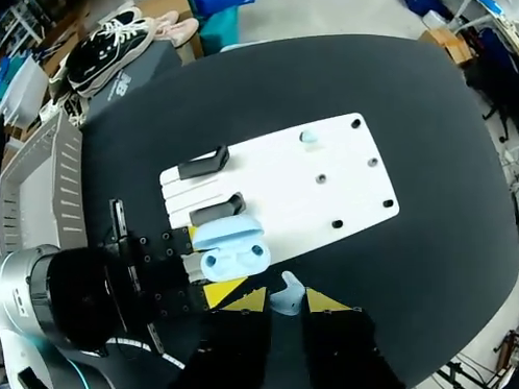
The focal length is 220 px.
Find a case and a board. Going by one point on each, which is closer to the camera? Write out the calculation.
Case: at (231, 247), depth ≈ 14.5 cm
Board: at (293, 185), depth ≈ 27.4 cm
Compare the depths: 14.5 < 27.4
Closer: case
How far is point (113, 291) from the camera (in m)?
0.120
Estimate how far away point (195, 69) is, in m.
0.289
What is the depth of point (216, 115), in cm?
28.3
